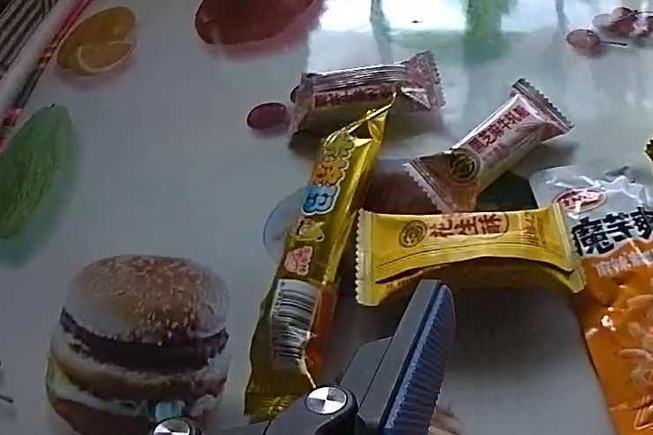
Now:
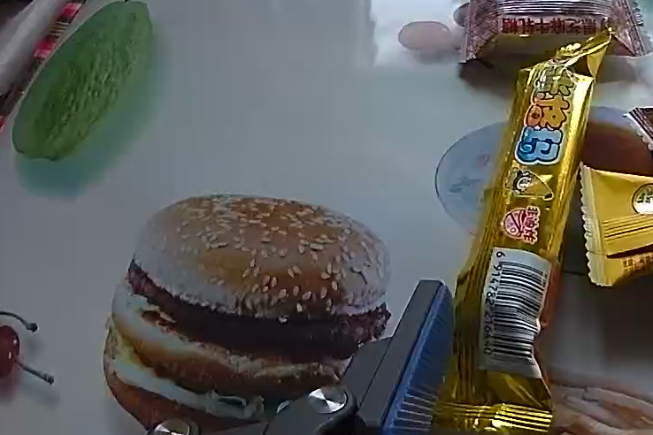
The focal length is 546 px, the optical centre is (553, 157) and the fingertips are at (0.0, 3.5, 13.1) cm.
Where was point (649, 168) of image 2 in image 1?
[422, 207]
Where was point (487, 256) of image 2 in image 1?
[276, 286]
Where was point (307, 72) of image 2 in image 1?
[180, 155]
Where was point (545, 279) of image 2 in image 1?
[315, 301]
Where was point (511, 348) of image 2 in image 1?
[287, 353]
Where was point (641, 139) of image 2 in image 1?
[418, 183]
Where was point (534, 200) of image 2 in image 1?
[309, 242]
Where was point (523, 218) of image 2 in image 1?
[299, 256]
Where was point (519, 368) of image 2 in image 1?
[293, 367]
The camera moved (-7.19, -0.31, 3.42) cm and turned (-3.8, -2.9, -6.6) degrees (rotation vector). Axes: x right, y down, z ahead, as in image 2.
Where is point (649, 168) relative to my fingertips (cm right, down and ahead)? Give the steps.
Match in image 1: (422, 207)
Lens distortion: small
Corrected for the turn = (422, 207) rotated by (3.8, 2.9, 6.6) degrees = (448, 157)
Shift in x = 448 - 649 = -201 px
Pixels from centre = 448 - 553 = -105 px
Depth = (focal length · move right - pixels from centre · move ahead) / shift = (546 · (-7.19) - (-105) · 3.42) / (-201) = (-3925.74 - (-359.1)) / (-201) = -3566.64 / (-201) = 17.7 cm
Right of the camera = (x - centre x) · depth / focal length = (649 - 553) · 17.7 / 546 = 3.1 cm
Down from the camera = (y - centre y) · depth / focal length = (168 - 157) · 17.7 / 546 = 0.4 cm
Offset = (right, down, depth) - fingertips = (3.1, 0.4, 17.7) - (0.0, 3.5, 13.1) = (3.1, -3.1, 4.6) cm
Between the fingers? no
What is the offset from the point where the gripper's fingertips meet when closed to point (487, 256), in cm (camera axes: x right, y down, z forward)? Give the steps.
Match in image 1: (276, 286)
Lens distortion: too large to triangulate
Depth by eye ≈ 13.4 cm
Right of the camera = (x - centre x) · depth / focal length = (487 - 553) · 13.4 / 546 = -1.6 cm
Down from the camera = (y - centre y) · depth / focal length = (256 - 157) · 13.4 / 546 = 2.4 cm
Offset = (right, down, depth) - fingertips = (-1.6, 2.4, 13.4) - (0.0, 3.5, 13.1) = (-1.6, -1.1, 0.3) cm
Between the fingers? maybe
